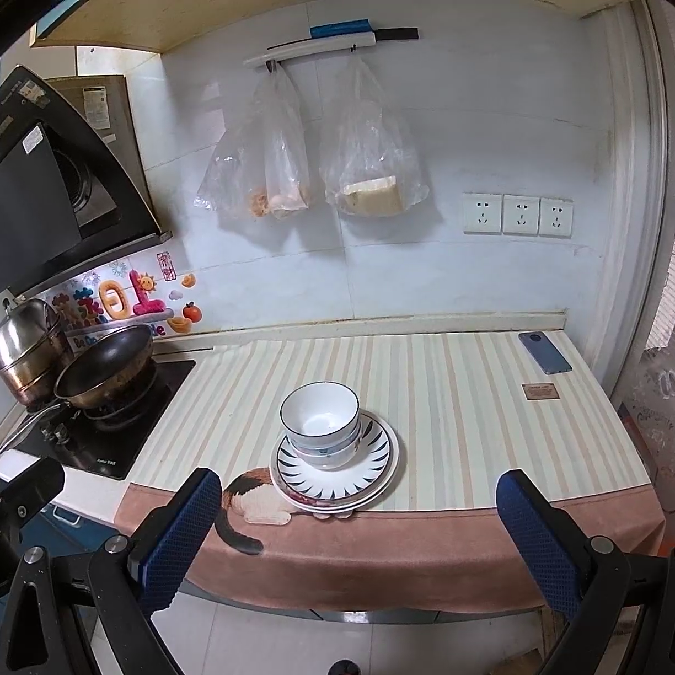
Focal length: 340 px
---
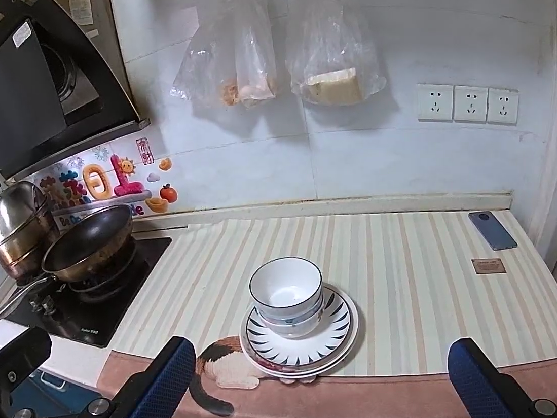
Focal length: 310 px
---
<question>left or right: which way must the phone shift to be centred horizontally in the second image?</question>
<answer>left</answer>
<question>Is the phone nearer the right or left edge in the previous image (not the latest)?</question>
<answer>right</answer>
